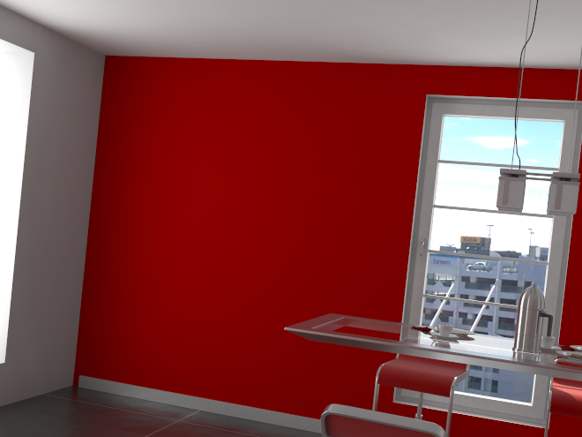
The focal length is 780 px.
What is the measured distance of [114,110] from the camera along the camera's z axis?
604cm

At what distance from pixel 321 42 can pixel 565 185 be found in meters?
2.32

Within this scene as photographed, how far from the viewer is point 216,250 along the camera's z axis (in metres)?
5.75

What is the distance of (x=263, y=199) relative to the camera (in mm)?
5671

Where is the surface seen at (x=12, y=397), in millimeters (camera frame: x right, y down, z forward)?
(-1933, 1243, 5309)

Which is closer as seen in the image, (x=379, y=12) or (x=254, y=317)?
(x=379, y=12)

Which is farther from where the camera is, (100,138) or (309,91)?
(100,138)

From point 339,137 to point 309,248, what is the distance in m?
0.81

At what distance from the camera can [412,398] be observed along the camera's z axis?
5436mm

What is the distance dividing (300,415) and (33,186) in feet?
8.07

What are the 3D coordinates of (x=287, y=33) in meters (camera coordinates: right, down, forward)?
(-0.02, -1.14, 4.89)

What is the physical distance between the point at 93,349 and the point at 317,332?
11.0 feet

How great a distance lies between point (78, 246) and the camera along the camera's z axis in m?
5.95

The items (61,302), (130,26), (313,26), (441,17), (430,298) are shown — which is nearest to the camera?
(441,17)

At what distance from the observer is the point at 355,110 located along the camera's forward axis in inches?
217

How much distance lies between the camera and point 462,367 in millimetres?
4245

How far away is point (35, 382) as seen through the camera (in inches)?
219

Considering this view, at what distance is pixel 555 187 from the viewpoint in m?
3.14

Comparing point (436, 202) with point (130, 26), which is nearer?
point (130, 26)

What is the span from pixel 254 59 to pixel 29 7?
5.36ft

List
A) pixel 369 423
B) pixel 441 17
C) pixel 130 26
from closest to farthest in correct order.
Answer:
1. pixel 369 423
2. pixel 441 17
3. pixel 130 26

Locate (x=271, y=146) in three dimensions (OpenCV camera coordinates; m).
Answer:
(-0.15, -0.52, 5.67)

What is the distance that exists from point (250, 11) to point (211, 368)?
263 cm
